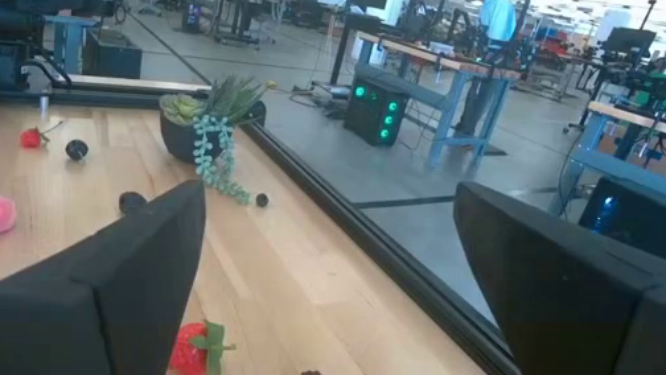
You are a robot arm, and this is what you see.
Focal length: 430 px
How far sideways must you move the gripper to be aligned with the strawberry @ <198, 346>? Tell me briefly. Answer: Probably 2.4 inches left.
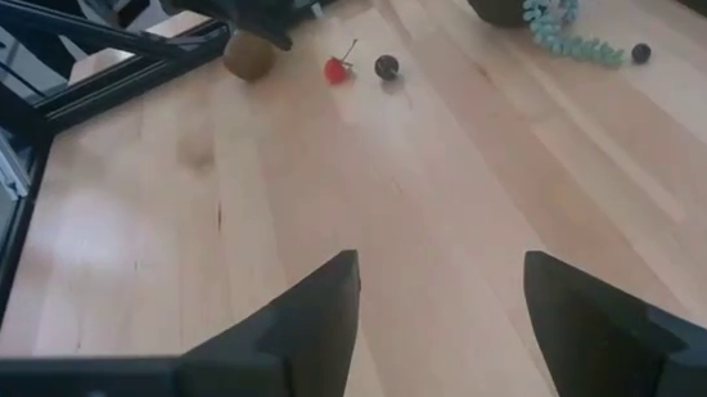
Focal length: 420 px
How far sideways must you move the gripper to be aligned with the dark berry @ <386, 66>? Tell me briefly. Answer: Probably 1.0 inches left.
